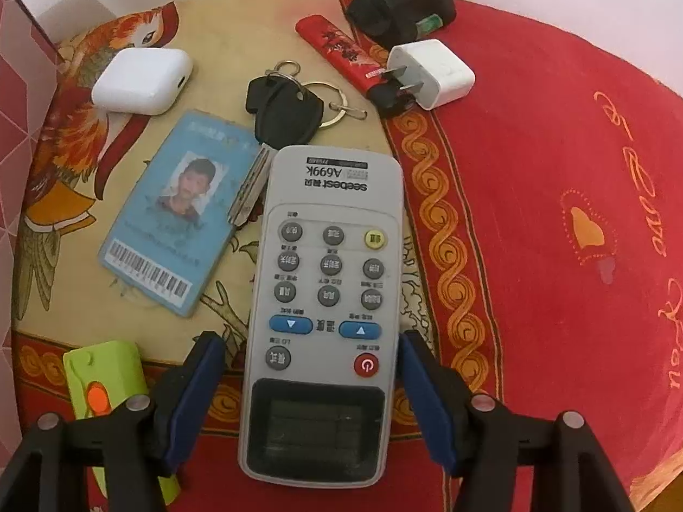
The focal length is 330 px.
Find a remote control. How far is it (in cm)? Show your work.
Pixel: (328, 276)
Edges: (251, 311), (397, 324)
Size in the image = √((397 - 251)² + (324 - 311)²) = 147 px
Physical size ≈ 5.0 cm
Depth = focal length × physical size / size in the image = 330 × 5.0 / 147 = 11.2 cm
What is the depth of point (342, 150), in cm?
12.4
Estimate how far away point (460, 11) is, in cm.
17.3
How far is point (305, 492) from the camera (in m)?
0.11
